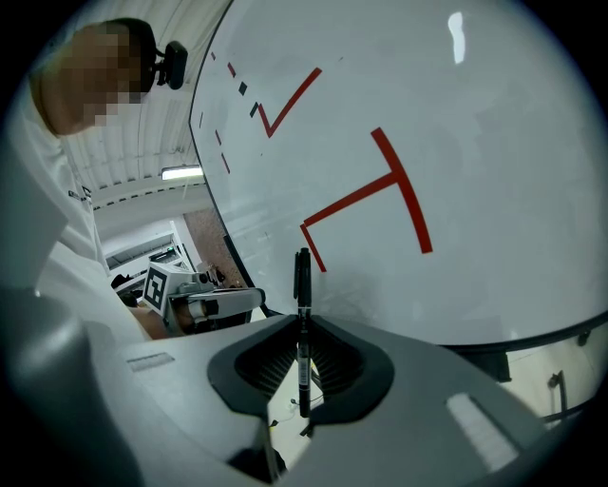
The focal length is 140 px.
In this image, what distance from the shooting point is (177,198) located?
7.143 ft

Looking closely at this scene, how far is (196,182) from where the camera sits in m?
2.329

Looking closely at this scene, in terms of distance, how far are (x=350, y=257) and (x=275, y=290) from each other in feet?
0.864

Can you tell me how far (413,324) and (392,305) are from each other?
0.040m

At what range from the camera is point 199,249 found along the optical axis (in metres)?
4.810

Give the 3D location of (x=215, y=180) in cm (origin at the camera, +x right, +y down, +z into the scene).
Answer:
(-28.2, -19.8, 38.6)

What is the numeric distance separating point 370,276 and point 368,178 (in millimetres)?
113

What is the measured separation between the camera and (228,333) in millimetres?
69

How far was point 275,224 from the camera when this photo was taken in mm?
256

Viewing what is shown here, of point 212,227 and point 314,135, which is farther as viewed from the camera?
point 212,227

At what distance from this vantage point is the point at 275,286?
14.36 inches

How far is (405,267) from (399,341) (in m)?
0.100

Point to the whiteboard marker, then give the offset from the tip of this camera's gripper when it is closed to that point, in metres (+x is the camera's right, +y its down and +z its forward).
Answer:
[302, 277], offset (0.005, -0.024, 0.013)

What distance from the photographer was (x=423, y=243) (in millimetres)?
112

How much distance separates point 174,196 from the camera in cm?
212.5

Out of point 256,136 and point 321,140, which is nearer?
point 321,140

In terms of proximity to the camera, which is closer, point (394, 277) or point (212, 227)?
point (394, 277)

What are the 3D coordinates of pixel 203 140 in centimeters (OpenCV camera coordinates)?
(-33.8, -34.4, 35.7)
